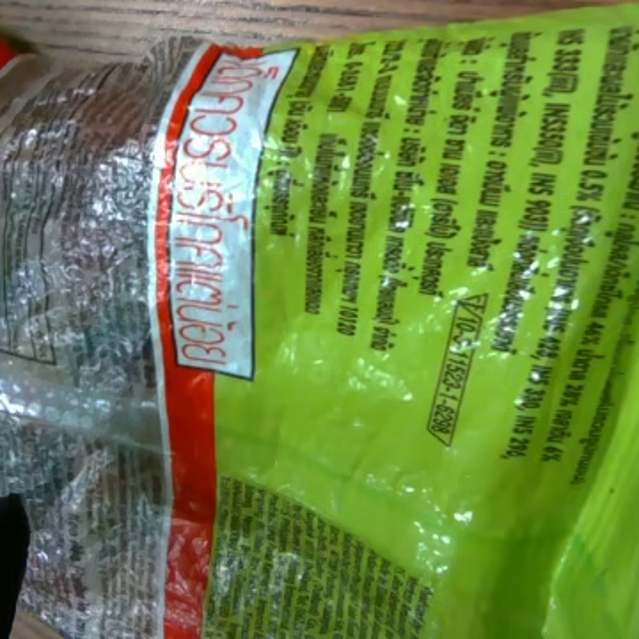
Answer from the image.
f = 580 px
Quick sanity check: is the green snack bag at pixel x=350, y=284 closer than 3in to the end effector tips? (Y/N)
Y.
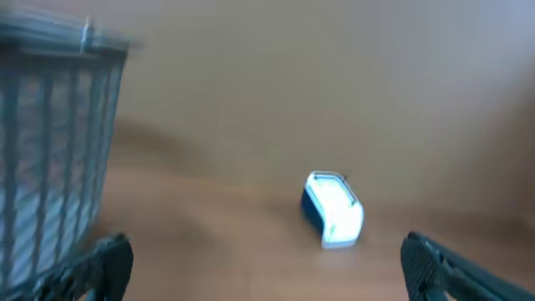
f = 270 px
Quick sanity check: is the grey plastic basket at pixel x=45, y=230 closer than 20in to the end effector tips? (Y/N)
Y.
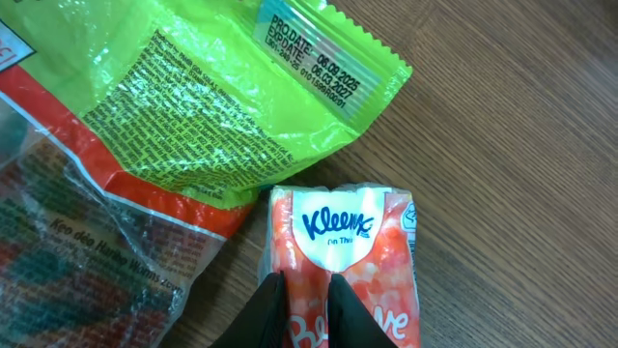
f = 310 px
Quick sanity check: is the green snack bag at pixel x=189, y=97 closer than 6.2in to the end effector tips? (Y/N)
Y.
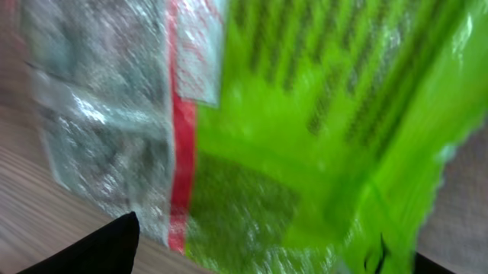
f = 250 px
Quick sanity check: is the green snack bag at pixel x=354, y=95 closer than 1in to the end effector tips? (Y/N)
N.
